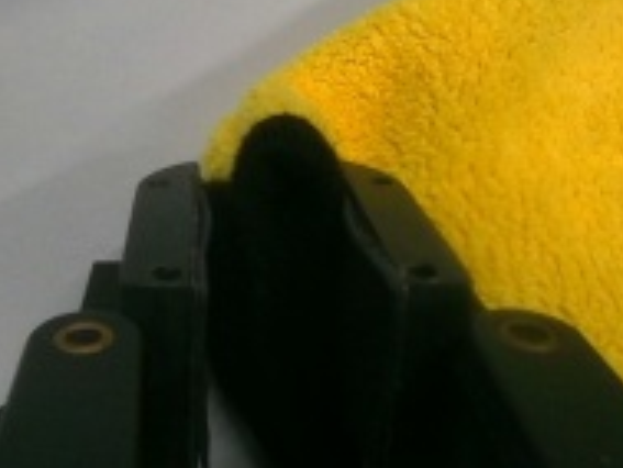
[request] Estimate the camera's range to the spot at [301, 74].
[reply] about 102 millimeters
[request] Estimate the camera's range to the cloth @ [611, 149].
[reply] about 114 millimeters
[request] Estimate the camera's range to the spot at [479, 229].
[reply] about 103 millimeters
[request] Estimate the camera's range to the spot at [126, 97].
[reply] about 121 millimeters
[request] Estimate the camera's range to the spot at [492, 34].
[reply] about 113 millimeters
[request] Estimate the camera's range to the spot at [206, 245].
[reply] about 84 millimeters
